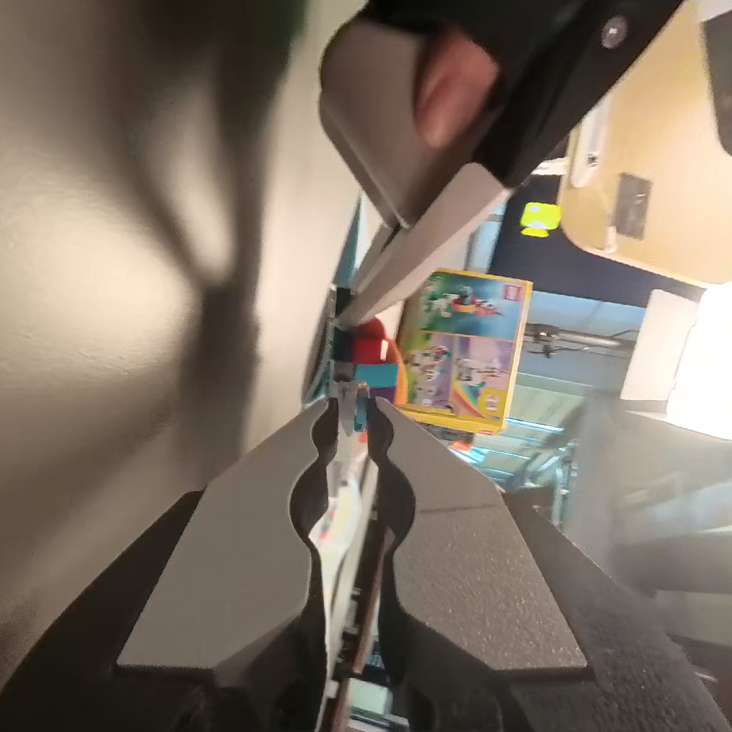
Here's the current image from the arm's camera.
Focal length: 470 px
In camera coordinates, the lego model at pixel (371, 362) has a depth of 16.8 cm.
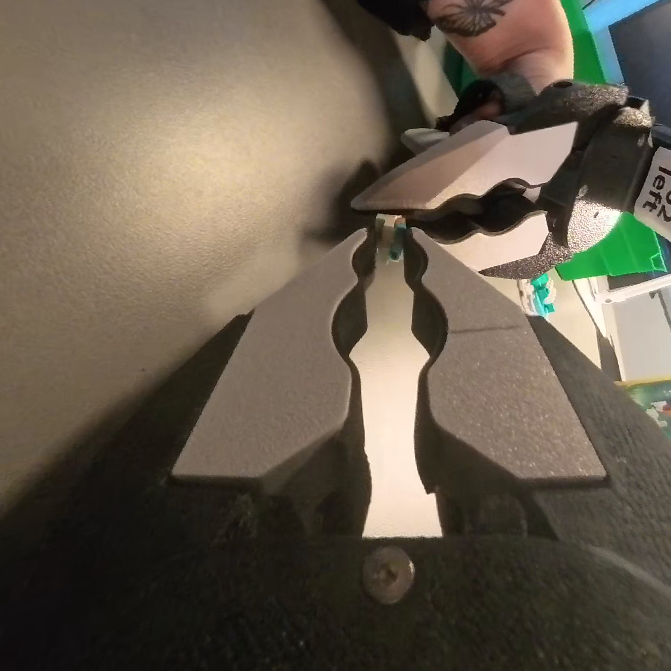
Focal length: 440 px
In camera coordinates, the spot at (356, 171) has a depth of 18.7 cm.
